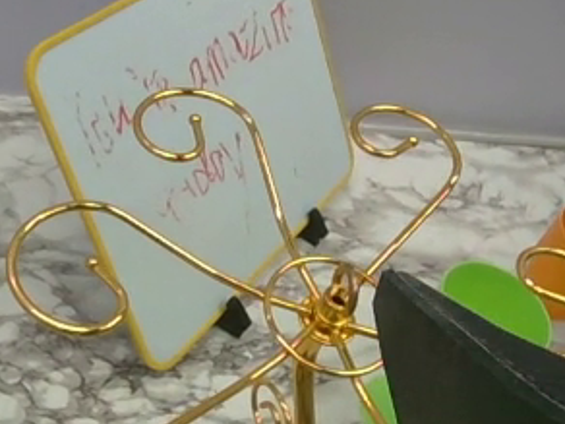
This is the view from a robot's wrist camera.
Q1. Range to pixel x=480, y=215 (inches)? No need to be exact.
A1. Around 35in.

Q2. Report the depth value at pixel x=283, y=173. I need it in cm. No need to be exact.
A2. Around 73cm.

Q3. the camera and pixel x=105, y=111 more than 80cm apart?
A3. No.

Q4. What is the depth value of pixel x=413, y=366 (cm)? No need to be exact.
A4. Around 13cm.

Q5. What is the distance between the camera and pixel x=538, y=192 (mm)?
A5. Around 954mm.

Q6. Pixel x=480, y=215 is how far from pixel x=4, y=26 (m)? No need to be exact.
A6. Around 0.56m.

